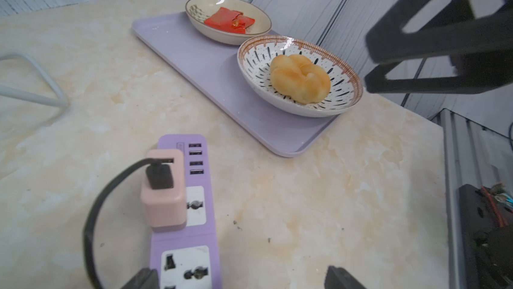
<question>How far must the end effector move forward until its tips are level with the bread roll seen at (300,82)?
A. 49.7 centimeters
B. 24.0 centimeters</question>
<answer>B. 24.0 centimeters</answer>
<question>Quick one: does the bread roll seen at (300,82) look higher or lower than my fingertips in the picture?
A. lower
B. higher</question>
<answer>B. higher</answer>
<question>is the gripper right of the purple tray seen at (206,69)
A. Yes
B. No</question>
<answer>A. Yes</answer>
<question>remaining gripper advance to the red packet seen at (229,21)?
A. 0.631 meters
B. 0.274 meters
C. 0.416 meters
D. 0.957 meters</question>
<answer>C. 0.416 meters</answer>
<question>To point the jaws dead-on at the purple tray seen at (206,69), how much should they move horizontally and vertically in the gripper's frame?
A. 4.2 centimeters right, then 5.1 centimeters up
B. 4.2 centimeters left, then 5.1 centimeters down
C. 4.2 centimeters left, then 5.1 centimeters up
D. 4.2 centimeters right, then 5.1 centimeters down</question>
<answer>C. 4.2 centimeters left, then 5.1 centimeters up</answer>
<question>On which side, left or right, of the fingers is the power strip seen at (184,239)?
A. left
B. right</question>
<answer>A. left</answer>
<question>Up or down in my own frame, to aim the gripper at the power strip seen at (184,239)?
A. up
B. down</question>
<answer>B. down</answer>
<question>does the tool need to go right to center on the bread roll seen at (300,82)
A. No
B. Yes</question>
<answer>B. Yes</answer>
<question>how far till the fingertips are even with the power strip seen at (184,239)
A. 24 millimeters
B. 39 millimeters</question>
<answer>B. 39 millimeters</answer>
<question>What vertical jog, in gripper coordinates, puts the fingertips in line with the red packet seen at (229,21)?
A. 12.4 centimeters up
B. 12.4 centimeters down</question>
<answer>A. 12.4 centimeters up</answer>
